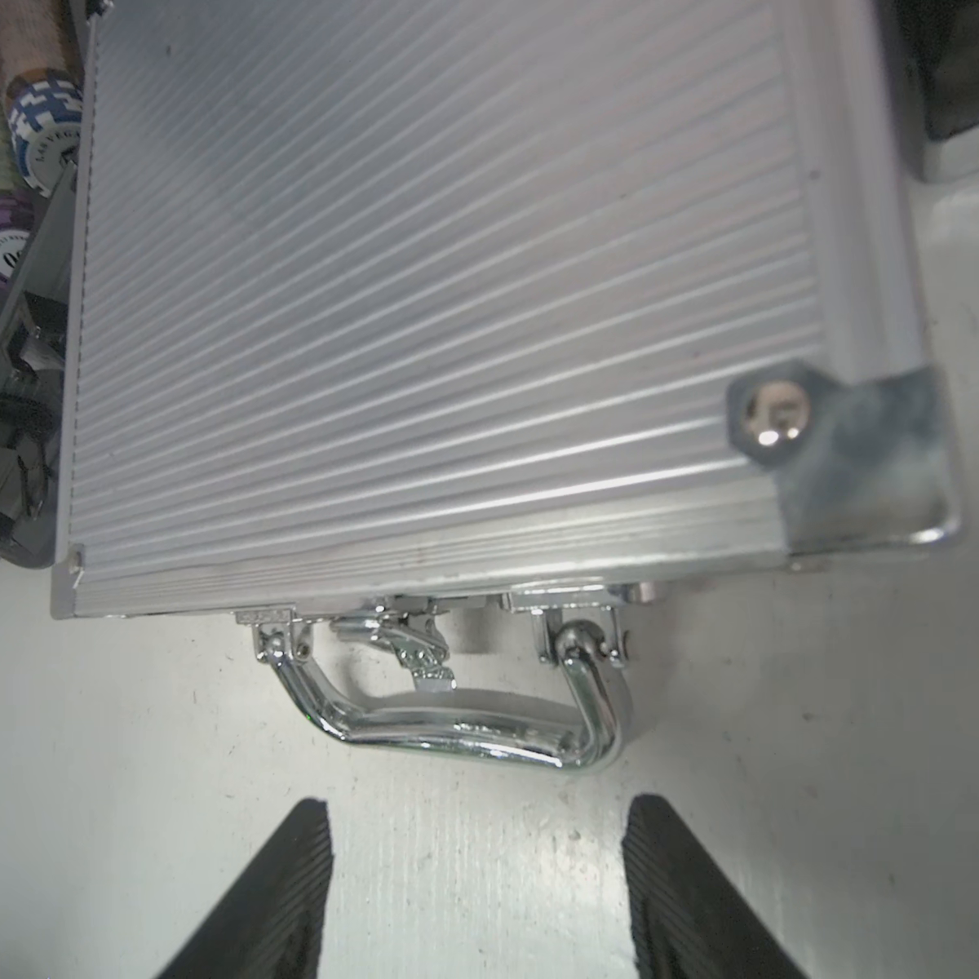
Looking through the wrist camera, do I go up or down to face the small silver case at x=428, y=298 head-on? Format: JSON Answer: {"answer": "up"}
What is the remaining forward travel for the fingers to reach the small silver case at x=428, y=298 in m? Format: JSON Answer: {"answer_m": 0.039}
